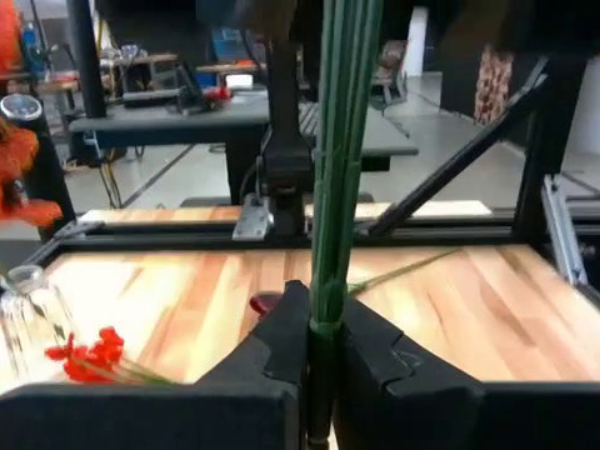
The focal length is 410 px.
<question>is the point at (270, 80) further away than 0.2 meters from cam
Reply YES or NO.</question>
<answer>YES</answer>
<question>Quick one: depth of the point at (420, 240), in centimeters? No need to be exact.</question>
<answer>That's 61 centimeters.</answer>
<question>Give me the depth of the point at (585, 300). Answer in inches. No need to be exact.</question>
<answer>About 19 inches from the camera.</answer>
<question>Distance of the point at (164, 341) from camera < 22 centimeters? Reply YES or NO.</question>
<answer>NO</answer>
